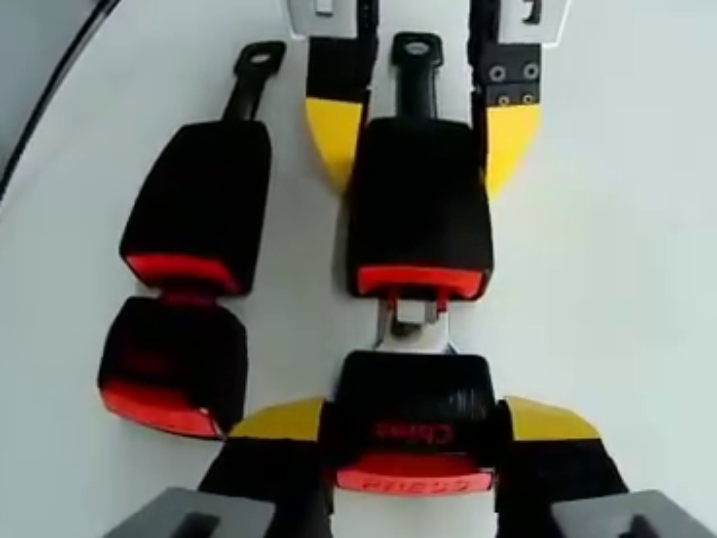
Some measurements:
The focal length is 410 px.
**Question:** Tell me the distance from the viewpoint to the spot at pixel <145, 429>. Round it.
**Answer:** 14 cm.

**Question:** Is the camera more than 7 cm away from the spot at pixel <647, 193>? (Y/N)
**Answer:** Y.

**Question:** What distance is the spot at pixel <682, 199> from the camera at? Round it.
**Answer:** 17 cm.

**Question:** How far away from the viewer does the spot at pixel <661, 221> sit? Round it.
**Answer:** 17 cm.

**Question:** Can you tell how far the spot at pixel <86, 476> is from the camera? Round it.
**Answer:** 13 cm.

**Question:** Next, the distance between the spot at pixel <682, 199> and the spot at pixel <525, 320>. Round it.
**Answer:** 12 cm.

